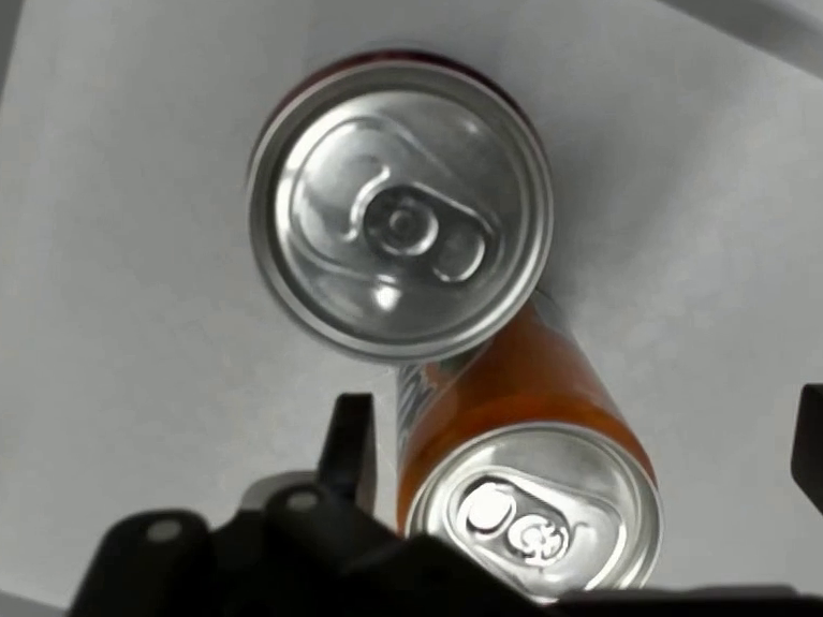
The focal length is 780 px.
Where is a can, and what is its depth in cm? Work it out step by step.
Position in the image: (400, 173)
Edge pixels: (392, 53), (409, 361)
Apparent span = √((409 − 392)² + (361 − 53)²) = 308 px
Actual span ≈ 5.5 cm
Distance from the camera = focal length × actual span / apparent span = 780 × 5.5 / 308 = 13.9 cm
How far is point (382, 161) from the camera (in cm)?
13.4
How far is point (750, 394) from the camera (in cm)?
26.8
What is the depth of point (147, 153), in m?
0.23
